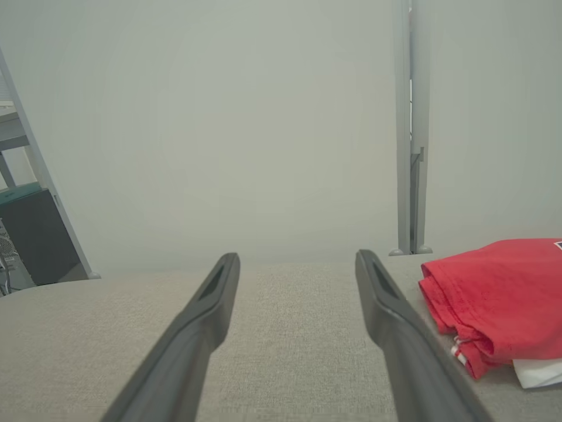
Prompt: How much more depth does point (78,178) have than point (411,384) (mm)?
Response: 774 mm

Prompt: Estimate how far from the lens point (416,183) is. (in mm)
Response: 706 mm

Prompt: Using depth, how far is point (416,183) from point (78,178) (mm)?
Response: 909 mm

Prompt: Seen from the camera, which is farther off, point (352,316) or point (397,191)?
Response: Point (397,191)

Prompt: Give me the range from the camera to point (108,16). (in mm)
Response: 682 mm

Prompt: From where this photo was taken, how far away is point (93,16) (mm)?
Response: 685 mm

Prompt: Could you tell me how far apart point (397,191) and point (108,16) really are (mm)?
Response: 781 mm

